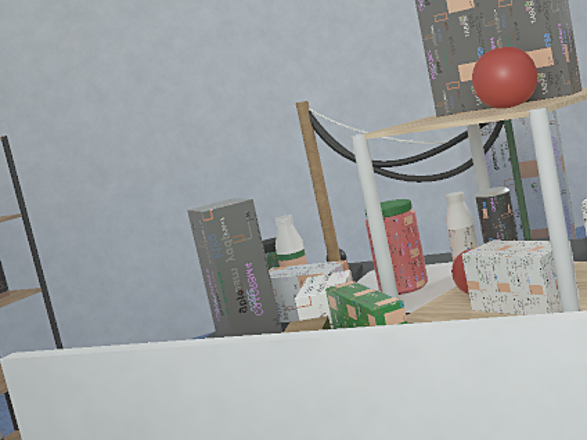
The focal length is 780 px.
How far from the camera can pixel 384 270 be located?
1.064 meters

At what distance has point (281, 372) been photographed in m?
0.777

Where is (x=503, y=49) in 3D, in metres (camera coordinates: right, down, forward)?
(0.262, -0.215, 0.955)

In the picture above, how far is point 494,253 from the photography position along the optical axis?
1.001 meters

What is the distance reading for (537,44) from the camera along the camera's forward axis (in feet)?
3.258

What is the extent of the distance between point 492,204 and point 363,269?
0.380 meters

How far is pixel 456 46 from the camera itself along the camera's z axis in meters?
1.058

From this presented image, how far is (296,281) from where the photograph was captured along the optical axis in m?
1.207

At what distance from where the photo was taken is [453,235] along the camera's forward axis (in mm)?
1253

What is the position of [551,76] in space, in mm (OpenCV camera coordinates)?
(338, -188, 993)

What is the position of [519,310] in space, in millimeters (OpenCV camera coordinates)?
(290, 118, 986)

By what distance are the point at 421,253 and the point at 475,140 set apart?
20.3 cm

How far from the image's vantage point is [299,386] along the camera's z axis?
2.529ft

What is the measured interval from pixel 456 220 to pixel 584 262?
0.213 metres

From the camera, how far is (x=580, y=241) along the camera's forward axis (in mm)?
1310
